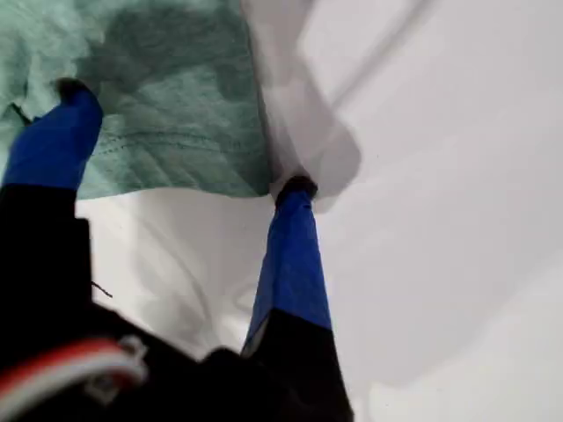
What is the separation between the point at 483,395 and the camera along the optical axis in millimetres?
243

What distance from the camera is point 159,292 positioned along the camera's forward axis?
0.267 metres

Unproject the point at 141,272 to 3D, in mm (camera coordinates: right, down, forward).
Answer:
(-82, 36, 258)

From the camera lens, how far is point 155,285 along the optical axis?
263 mm

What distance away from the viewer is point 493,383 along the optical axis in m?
0.234

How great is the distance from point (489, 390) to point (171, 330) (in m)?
0.196

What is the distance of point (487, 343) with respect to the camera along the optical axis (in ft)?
0.707

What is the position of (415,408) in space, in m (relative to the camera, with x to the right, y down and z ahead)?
(0.083, 0.120, 0.265)

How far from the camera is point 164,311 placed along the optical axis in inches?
11.03

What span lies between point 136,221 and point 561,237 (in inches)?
7.63

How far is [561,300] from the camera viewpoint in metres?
0.188

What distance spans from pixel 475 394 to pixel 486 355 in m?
0.037

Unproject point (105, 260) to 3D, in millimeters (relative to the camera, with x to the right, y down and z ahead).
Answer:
(-104, 30, 259)

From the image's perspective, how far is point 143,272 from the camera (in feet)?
0.844

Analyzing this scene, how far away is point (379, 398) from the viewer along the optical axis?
266mm
